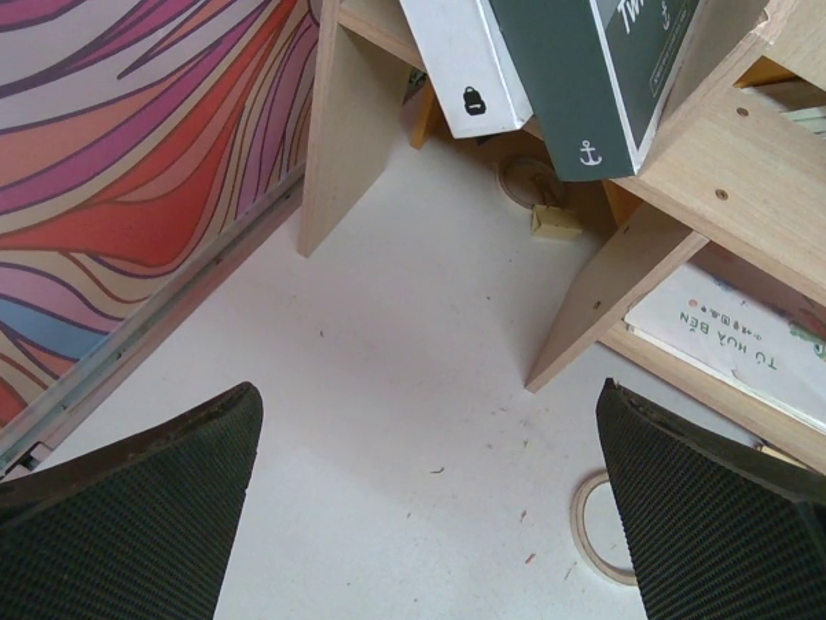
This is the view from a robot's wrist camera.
[request] how far forward along the approach axis is the bookshelf leg at (652, 244) relative to the finger tips
In centimeters, please. Number only.
[reply] 20.1
[request] Along the approach direction, how far must the gripper still advance to reach the dark book in centimeters? Number only.
[reply] 14.3
